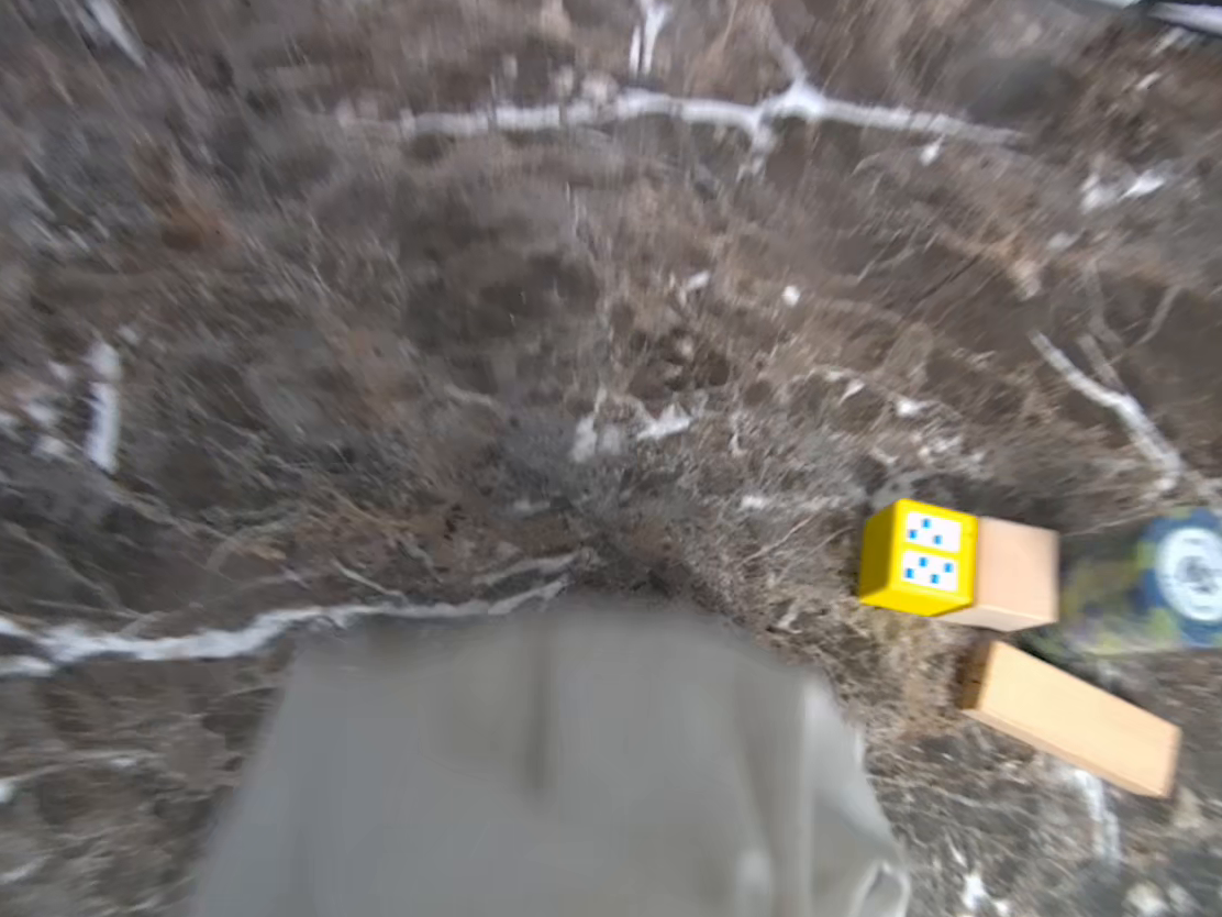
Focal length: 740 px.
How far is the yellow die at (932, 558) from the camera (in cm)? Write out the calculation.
Actual size ≈ 3.7 cm
Edges: (861, 552), (975, 563)
Apparent size = sqrt((975 - 861)^2 + (563 - 552)^2) = 115 px
Depth = focal length * actual size / apparent size = 740 * 3.7 / 115 = 23.8 cm
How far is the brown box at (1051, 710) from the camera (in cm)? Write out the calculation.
Actual size ≈ 8.1 cm
Edges: (969, 670), (1174, 770)
Apparent size = sqrt((1174 - 969)^2 + (770 - 670)^2) = 228 px
Depth = focal length * actual size / apparent size = 740 * 8.1 / 228 = 26.3 cm
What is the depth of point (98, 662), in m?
0.216
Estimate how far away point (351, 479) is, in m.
0.241
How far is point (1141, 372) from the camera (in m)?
0.313
